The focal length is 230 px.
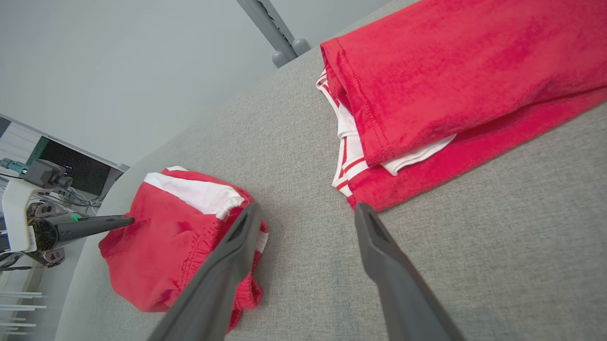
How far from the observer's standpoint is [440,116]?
0.438ft

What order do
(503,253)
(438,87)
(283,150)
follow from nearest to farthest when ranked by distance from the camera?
(503,253), (438,87), (283,150)

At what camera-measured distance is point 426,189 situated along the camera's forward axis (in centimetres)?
15.0

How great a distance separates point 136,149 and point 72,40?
1.610ft

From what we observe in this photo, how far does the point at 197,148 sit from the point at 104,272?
25.9 cm

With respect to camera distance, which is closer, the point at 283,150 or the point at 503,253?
the point at 503,253

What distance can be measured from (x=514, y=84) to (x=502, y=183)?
2.20 inches

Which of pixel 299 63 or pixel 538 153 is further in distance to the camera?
pixel 299 63

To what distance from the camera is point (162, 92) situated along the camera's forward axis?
76.3 cm

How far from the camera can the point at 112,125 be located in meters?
0.89

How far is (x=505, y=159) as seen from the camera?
0.14m

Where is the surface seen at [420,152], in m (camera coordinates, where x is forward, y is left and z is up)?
(0.146, -0.074, 0.024)

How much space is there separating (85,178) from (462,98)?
243.3 cm

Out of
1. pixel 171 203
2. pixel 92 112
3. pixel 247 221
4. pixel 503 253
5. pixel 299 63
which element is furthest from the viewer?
pixel 92 112

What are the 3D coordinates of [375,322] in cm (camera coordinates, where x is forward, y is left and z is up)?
(14.1, -4.4, -8.1)

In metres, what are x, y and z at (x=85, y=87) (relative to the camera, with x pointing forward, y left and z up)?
(0.732, 0.711, 0.337)

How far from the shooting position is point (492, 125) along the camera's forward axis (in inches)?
5.41

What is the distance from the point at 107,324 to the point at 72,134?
39.22 inches

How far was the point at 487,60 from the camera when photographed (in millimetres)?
136

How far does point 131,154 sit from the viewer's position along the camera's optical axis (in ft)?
3.44

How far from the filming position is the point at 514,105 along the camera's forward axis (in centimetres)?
12.2

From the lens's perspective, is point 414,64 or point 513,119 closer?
point 513,119

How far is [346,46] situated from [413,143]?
0.365ft
